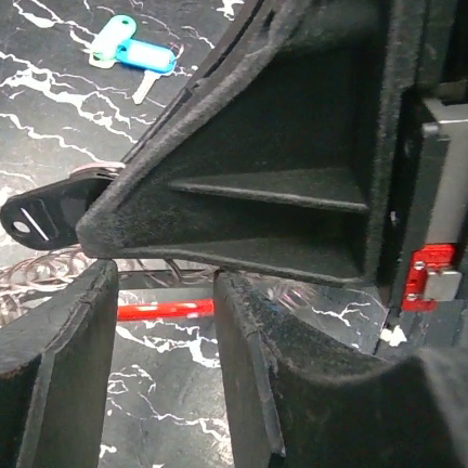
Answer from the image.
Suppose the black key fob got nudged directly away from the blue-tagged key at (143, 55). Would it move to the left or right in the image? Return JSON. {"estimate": "left"}
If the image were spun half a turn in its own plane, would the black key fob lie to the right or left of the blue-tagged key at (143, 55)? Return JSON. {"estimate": "right"}
